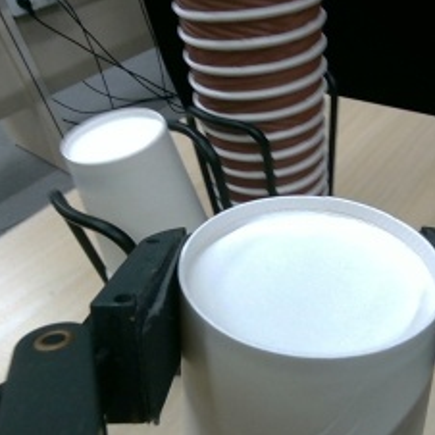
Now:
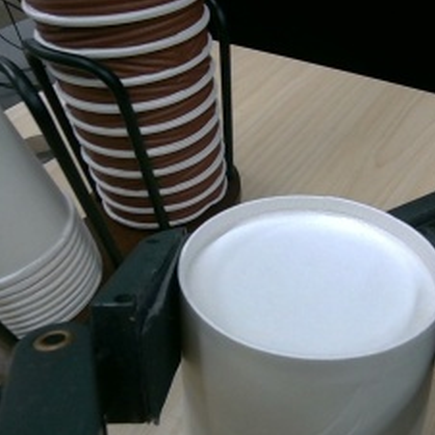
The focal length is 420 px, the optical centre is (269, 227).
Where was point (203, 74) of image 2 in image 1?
[318, 128]
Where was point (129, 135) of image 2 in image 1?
[266, 178]
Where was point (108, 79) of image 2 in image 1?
[257, 136]
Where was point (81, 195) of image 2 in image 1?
hidden
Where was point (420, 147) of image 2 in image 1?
out of view
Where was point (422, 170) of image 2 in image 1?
out of view
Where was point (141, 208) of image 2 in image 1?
hidden
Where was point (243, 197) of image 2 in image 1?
hidden
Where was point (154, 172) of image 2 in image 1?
hidden
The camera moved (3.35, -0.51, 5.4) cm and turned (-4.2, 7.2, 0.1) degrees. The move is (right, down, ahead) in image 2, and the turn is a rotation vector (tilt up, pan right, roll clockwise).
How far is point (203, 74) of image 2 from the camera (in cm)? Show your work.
In image 1: (318, 128)
Lens distortion: small
Corrected for the turn = (318, 128) rotated by (4.2, -7.2, -0.1) degrees = (265, 96)
Disparity in x = 265 - 203 = 62 px
Pixels from centre = 265 - 269 = -4 px
Depth = (focal length * move right - pixels from centre * move ahead) / disparity = (420 * 3.35 - (-4) * 5.4) / 62 = (1407 - (-21.6)) / 62 = 1428.6 / 62 = 23.0 cm
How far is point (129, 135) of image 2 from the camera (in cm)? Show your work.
In image 1: (266, 178)
Lens distortion: small
Corrected for the turn = (266, 178) rotated by (4.2, -7.2, -0.1) degrees = (212, 146)
Disparity in x = 212 - 129 = 83 px
Pixels from centre = 212 - 269 = -57 px
Depth = (focal length * move right - pixels from centre * move ahead) / disparity = (420 * 3.35 - (-57) * 5.4) / 83 = (1407 - (-307.8)) / 83 = 1714.8 / 83 = 20.7 cm
